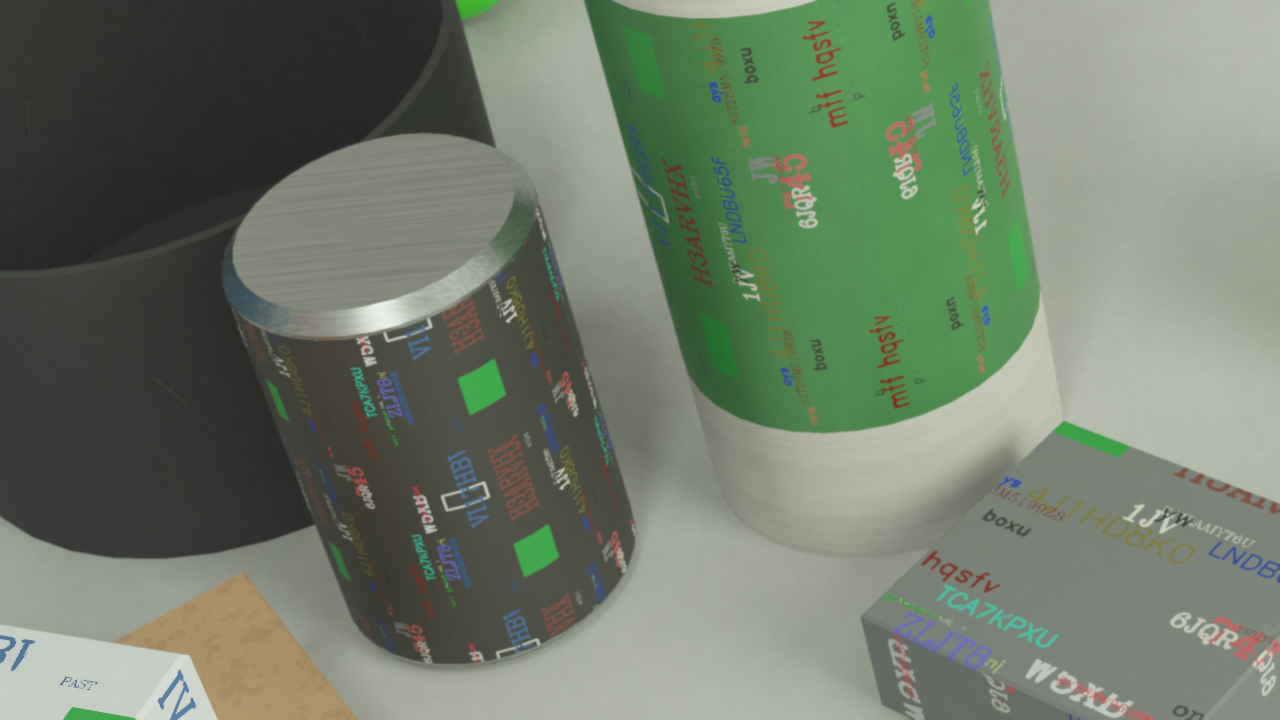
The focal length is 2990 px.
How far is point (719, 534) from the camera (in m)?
0.733
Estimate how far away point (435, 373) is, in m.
0.657
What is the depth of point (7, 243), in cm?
86.2
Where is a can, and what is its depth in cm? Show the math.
Pixel: (433, 397)
Endpoints: (349, 147), (518, 656)
Apparent span = sqrt((518 - 349)**2 + (656 - 147)**2) = 536 px
Actual span ~ 12.6 cm
Depth = focal length * actual span / apparent span = 2990 * 12.6 / 536 = 70.3 cm
